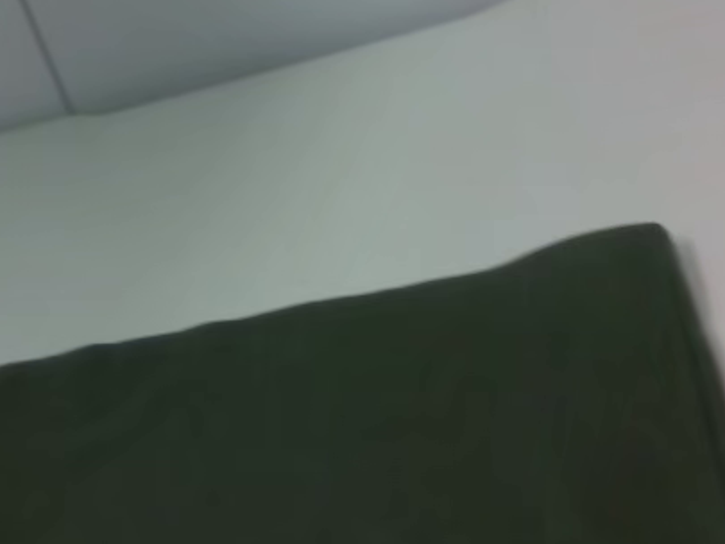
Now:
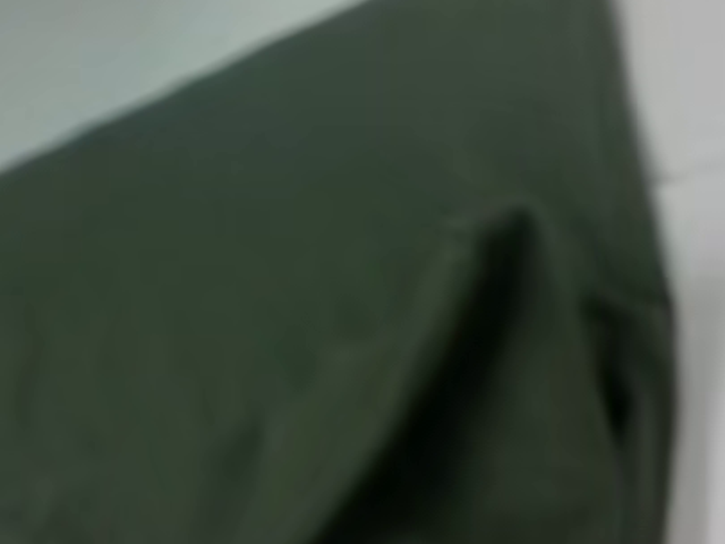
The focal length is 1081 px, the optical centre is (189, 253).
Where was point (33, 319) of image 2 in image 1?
out of view
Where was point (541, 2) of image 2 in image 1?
[636, 337]
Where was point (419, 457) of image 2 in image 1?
out of view
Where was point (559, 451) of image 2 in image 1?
out of view
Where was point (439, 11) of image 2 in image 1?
[514, 318]
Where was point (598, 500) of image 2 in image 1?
out of view
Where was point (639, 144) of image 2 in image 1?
out of view
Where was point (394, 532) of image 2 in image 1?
out of view
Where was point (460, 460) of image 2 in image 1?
out of view
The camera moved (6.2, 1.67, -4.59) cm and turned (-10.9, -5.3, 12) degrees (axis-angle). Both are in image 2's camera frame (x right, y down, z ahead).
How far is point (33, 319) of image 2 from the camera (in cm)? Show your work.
Same point in image 1: out of view, so can't triangulate
Depth: about 50.2 cm
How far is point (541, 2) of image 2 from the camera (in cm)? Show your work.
Same point in image 1: (636, 337)
Lens distortion: small
With the camera's turn undone = (636, 337) rotated by (10.9, 5.3, -12) degrees = (750, 20)
Disparity in x = 750 - 541 = 209 px
Pixels from centre = 750 - 189 = 561 px
Depth = (focal length * move right - pixels from centre * move ahead) / disparity = (1081 * 6.2 - 561 * (-4.59)) / 209 = (6702.2 - (-2574.99)) / 209 = 9277.19 / 209 = 44.4 cm
